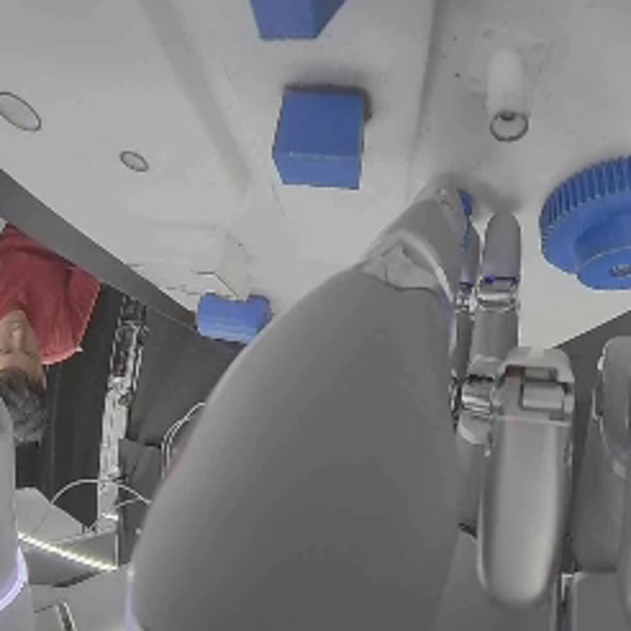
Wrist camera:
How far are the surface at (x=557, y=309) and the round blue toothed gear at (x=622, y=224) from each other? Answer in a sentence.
Taking depth into account, the surface at (x=557, y=309) and the round blue toothed gear at (x=622, y=224) are 10.8cm apart.
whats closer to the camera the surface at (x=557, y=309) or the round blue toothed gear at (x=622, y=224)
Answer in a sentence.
Depth-wise, of the surface at (x=557, y=309) and the round blue toothed gear at (x=622, y=224), the nearer is the round blue toothed gear at (x=622, y=224).
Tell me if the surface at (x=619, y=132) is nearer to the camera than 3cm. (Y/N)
N
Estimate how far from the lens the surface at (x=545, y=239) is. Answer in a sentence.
In this image, the depth of the surface at (x=545, y=239) is roughly 10.3cm.
